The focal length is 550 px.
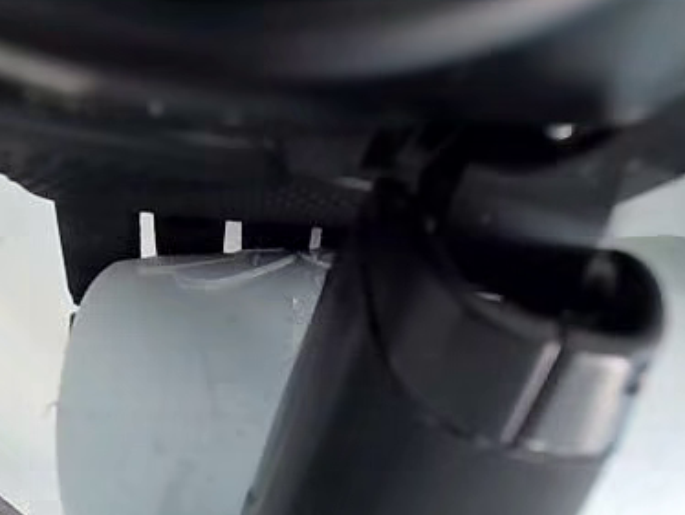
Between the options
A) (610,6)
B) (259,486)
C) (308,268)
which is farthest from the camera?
(308,268)

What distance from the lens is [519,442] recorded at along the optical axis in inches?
2.12

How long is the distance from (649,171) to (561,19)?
0.024 meters

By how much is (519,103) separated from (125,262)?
7.7 cm

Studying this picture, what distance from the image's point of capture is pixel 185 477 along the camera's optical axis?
0.288 ft

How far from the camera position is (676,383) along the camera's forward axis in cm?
9.4

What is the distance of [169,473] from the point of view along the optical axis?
8.8 centimetres

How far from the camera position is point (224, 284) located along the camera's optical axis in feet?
0.319

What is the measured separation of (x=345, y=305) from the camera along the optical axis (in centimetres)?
6.1

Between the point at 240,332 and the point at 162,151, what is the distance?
4.6cm

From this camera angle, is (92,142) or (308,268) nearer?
(92,142)

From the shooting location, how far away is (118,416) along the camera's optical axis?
0.091 metres

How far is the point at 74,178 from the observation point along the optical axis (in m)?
0.070

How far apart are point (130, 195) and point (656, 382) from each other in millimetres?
89

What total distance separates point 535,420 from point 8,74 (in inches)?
2.08

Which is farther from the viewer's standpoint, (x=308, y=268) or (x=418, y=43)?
(x=308, y=268)

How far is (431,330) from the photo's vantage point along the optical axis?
0.053 meters

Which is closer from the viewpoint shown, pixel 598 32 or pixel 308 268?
pixel 598 32

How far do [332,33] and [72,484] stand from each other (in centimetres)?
8.8

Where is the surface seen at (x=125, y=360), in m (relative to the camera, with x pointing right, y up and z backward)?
(-0.038, -0.018, -0.093)

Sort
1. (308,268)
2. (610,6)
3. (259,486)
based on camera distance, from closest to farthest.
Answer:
(610,6) → (259,486) → (308,268)

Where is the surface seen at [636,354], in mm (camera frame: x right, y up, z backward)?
(29, -10, -57)

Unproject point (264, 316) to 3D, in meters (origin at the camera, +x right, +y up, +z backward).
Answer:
(-0.013, -0.010, -0.095)
